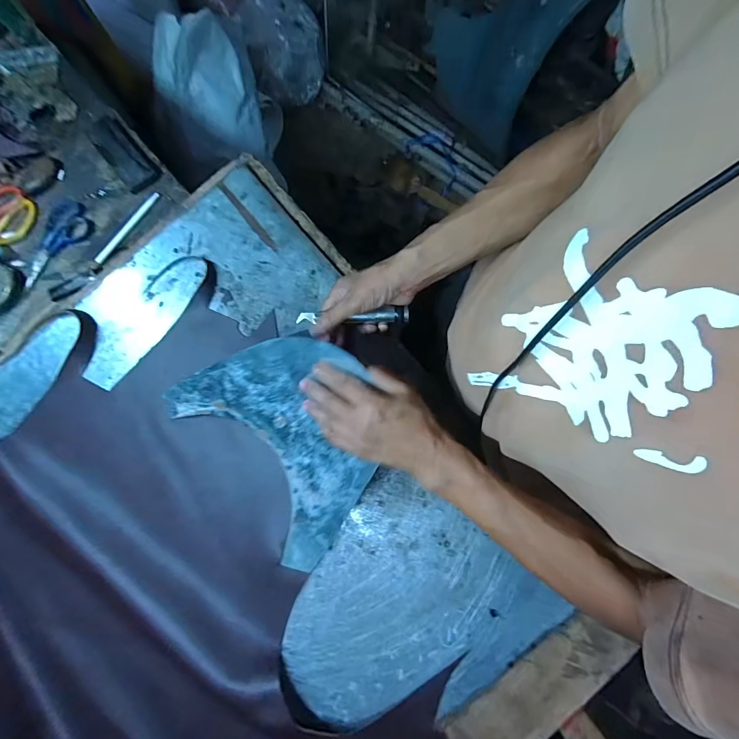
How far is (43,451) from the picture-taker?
1.747 ft

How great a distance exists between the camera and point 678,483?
202 millimetres

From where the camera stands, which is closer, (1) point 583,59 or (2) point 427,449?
(2) point 427,449

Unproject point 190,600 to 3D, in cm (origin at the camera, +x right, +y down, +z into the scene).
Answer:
(-22.9, 29.4, 48.1)

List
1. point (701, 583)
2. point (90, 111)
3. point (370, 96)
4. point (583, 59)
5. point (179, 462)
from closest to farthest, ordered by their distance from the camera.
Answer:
point (701, 583) → point (179, 462) → point (90, 111) → point (583, 59) → point (370, 96)

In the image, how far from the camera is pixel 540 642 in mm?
464

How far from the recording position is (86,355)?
55.4 cm

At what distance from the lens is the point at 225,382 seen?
0.471 meters

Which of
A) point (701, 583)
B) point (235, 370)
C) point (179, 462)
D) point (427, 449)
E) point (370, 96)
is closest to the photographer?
point (701, 583)

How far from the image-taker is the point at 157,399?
1.759ft

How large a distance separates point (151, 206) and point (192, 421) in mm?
358

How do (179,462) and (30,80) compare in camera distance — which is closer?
(179,462)

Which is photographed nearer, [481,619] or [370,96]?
[481,619]

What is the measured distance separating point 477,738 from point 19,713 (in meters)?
0.542

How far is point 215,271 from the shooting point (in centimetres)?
55.7

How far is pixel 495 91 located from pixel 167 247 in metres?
1.319

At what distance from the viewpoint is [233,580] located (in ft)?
1.598

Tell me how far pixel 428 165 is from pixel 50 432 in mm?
1510

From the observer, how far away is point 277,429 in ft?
1.537

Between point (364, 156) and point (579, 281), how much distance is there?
1565 millimetres

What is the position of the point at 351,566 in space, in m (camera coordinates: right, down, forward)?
(-0.023, 0.256, 0.492)

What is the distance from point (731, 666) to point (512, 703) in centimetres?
34.4

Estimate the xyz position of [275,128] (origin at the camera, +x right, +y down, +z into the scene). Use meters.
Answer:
(-0.352, -0.906, 1.422)
